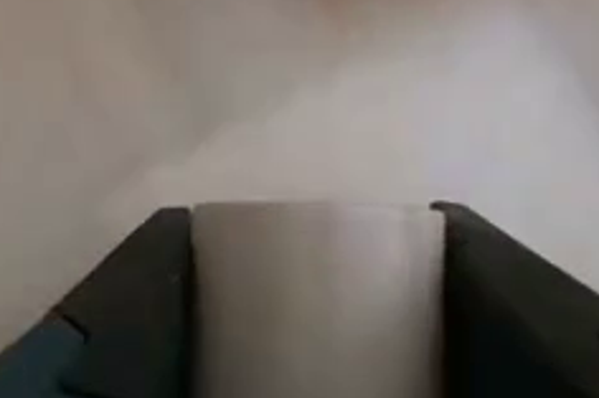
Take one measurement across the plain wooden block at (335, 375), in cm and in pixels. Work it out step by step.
Physical size ≈ 2.5 cm
Endpoints: (196, 375), (440, 375)
Apparent size = 440 - 196 = 244 px
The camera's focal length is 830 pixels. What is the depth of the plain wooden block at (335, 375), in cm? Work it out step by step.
Distance = focal length · physical size / apparent size = 830 · 2.5 / 244 = 8.5 cm
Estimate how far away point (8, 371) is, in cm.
6.4
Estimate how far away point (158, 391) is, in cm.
7.2
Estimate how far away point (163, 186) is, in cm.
11.5
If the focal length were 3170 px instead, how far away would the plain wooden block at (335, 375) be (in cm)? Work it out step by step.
Distance = focal length · physical size / apparent size = 3170 · 2.5 / 244 = 32.5 cm
